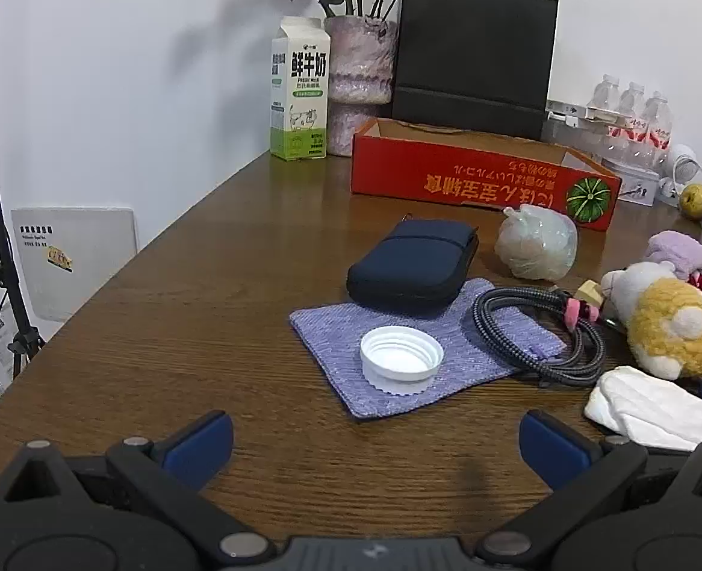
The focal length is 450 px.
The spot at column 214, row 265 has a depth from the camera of 33.4 cm.
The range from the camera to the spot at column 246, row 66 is 77.7 cm.
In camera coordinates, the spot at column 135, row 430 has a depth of 18.0 cm.
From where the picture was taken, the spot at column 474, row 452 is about 18.3 cm away.
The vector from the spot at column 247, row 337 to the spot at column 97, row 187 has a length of 88.4 cm.
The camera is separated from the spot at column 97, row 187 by 90.8 cm.
